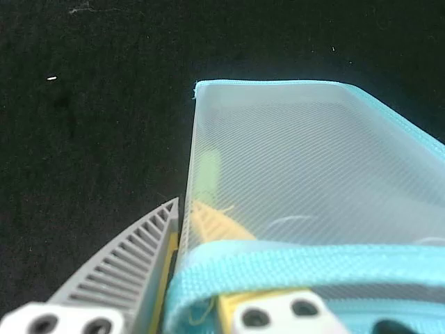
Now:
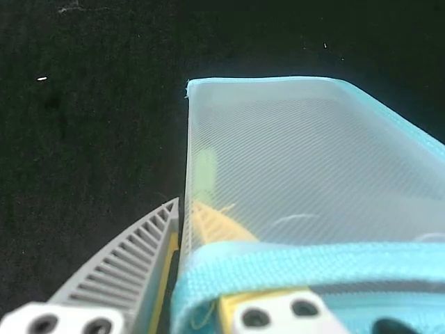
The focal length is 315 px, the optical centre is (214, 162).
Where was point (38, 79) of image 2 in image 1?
[48, 79]
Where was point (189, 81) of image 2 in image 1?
[197, 83]
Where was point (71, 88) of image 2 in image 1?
[80, 87]
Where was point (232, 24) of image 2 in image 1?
[241, 26]
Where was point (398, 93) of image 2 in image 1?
[406, 97]
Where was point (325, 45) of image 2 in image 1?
[333, 48]
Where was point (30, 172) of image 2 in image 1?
[38, 170]
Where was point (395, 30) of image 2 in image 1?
[403, 33]
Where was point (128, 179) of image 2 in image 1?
[135, 179]
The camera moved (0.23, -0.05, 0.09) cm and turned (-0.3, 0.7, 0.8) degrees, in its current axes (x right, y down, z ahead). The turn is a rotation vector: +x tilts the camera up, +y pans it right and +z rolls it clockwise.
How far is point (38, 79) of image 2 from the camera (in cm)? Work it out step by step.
Match in image 1: (48, 79)
Lens distortion: small
Corrected for the turn = (48, 79) rotated by (0.3, -0.7, -0.8) degrees = (42, 79)
Disparity in x = 42 - 38 = 4 px, too small to triangulate
Estimated depth ≈ 25.4 cm
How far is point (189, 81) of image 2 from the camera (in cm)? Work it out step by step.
Match in image 1: (197, 83)
Lens distortion: small
Corrected for the turn = (197, 83) rotated by (0.3, -0.7, -0.8) degrees = (192, 81)
Disparity in x = 192 - 189 = 3 px, too small to triangulate
Estimated depth ≈ 25.8 cm
